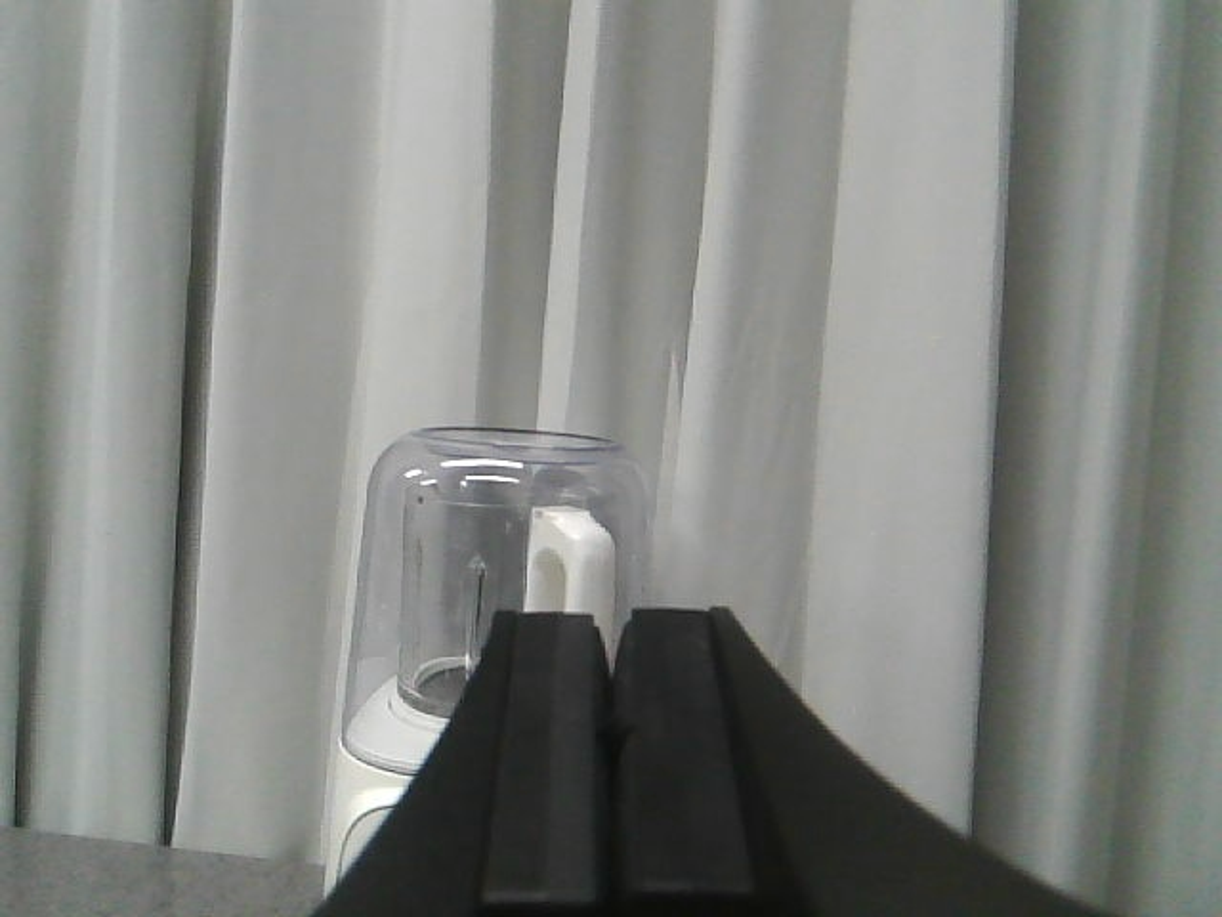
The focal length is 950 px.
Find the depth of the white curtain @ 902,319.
73.6 centimeters
